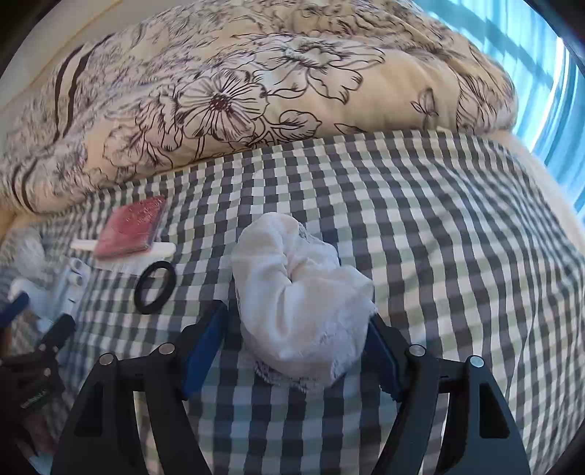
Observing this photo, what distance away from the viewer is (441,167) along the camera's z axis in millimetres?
164

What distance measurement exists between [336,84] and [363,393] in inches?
9.01

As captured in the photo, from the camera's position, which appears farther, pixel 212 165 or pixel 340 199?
pixel 212 165

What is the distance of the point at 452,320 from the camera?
96 mm

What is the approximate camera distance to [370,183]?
0.161 metres

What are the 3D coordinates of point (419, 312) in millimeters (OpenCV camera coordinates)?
(66, 36, 101)

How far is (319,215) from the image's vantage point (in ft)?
0.497

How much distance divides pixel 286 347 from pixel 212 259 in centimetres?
8.4

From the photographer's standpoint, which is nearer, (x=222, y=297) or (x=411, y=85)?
(x=222, y=297)

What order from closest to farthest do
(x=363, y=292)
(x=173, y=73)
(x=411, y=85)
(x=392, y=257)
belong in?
(x=363, y=292) < (x=392, y=257) < (x=411, y=85) < (x=173, y=73)

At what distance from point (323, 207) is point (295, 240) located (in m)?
0.049

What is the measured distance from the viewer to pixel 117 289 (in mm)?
138

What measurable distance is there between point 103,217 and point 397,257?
286mm

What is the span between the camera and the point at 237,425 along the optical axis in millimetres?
84

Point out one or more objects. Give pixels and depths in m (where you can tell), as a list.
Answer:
- white lacy scrunchie (299,303): 0.092 m
- black ring (155,288)
- bright window (548,72)

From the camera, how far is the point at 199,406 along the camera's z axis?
90 mm

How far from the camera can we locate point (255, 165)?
18.7 centimetres

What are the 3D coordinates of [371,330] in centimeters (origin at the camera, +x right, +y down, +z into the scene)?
(3.4, 3.7, 8.9)
